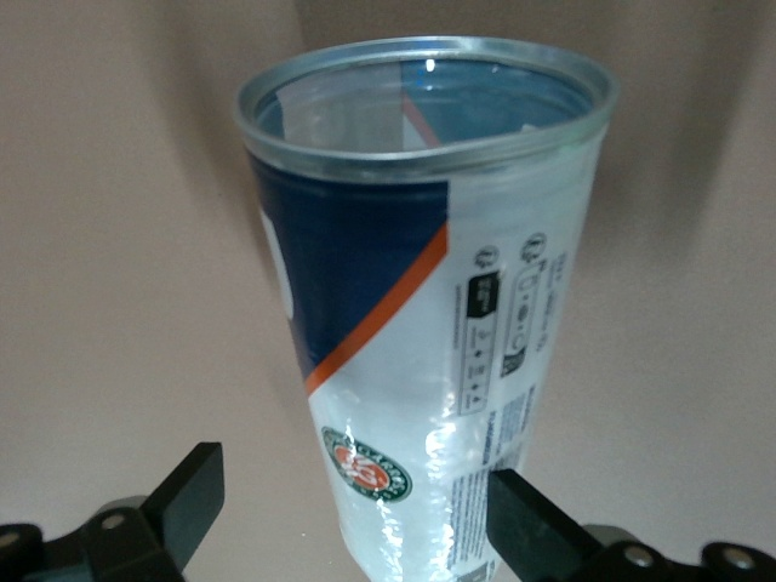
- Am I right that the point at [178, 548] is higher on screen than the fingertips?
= no
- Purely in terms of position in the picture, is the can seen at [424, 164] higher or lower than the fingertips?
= higher
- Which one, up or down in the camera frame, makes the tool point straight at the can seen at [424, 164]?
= up
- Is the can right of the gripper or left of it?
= right
